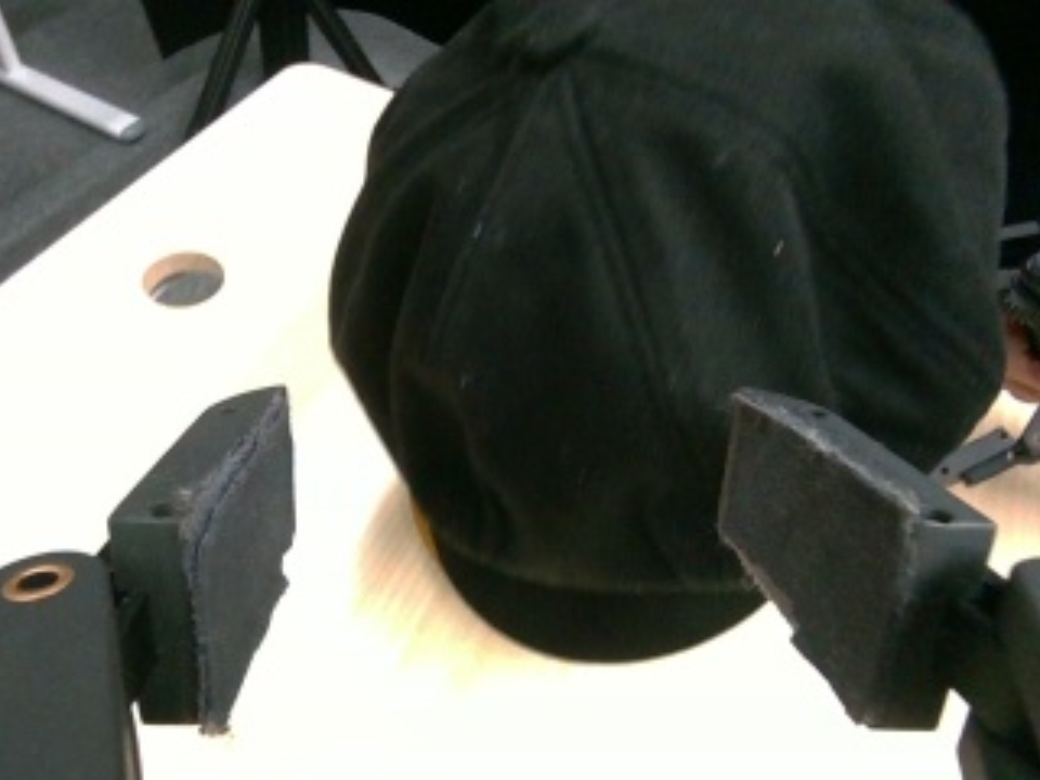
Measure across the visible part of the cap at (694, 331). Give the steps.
Actual span ≈ 19.1 cm
Edge pixels: (329, 331), (1002, 331)
Span in the image = 1002 − 329 = 673 px
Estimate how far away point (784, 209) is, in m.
0.156
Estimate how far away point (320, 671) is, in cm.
30.7
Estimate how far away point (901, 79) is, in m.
0.156
